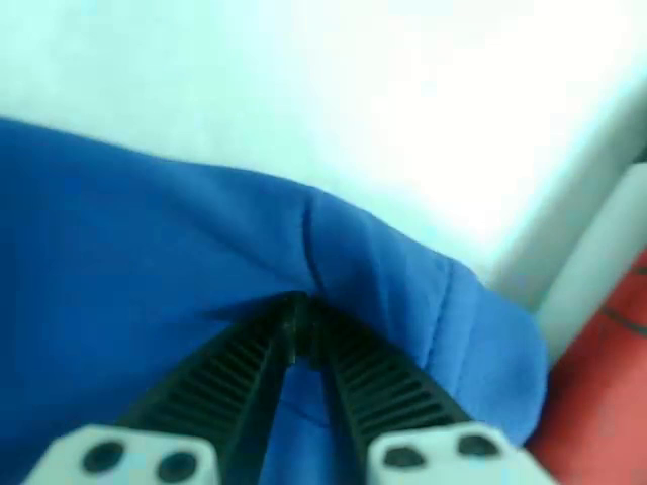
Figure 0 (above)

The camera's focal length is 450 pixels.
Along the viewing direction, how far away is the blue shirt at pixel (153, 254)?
Approximately 11 centimeters.
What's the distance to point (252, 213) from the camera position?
Approximately 11 centimeters.
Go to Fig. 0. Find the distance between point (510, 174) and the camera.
Approximately 11 centimeters.
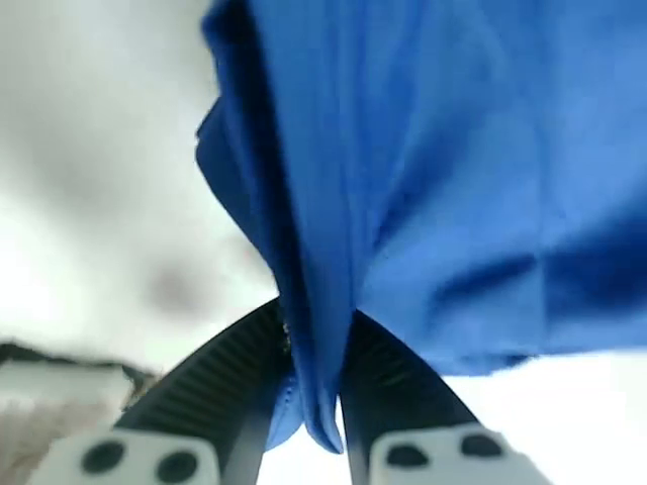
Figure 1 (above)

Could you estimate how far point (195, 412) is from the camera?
Approximately 9 centimeters.
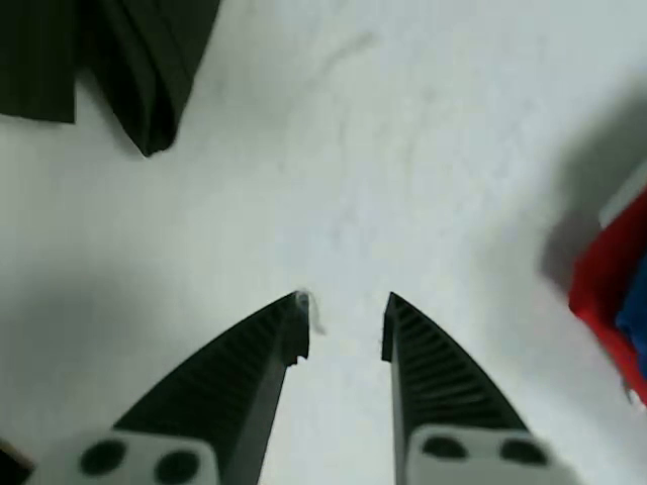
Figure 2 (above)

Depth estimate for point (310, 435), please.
Approximately 23 centimeters.
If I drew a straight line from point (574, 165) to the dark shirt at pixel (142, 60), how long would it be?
Approximately 22 centimeters.
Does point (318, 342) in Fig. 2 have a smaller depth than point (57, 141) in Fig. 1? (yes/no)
No.
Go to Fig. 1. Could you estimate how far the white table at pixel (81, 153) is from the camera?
Approximately 14 centimeters.
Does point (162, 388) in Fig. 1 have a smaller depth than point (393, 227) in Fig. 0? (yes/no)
Yes.
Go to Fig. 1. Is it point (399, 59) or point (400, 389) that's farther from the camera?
Point (399, 59).
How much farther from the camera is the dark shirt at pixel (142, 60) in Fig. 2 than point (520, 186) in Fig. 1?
7 centimeters.
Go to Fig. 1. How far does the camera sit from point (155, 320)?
Approximately 17 centimeters.
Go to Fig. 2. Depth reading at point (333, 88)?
Approximately 22 centimeters.
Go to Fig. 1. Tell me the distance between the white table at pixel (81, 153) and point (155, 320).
Approximately 6 centimeters.
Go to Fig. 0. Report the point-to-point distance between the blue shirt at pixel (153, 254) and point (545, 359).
Approximately 10 centimeters.
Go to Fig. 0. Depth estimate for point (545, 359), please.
Approximately 11 centimeters.
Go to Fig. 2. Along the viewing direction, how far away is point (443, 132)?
Approximately 23 centimeters.
